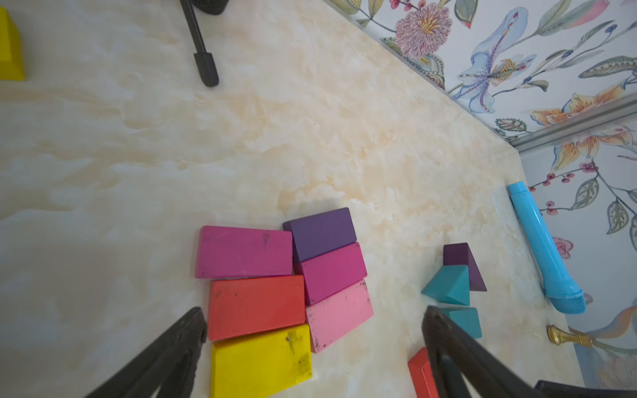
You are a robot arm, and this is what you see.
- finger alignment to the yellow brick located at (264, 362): 0.031 m to the left, then 0.056 m down.
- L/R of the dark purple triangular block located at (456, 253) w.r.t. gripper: Right.
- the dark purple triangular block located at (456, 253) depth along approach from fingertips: 0.148 m.
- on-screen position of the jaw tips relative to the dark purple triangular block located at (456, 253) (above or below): Below.
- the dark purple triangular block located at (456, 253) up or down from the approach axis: Down.
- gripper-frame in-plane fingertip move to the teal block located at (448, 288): 0.136 m to the right, then 0.097 m down.
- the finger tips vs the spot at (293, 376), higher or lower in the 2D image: Higher.
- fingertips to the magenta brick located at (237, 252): 0.069 m.
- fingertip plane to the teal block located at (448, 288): 0.102 m.
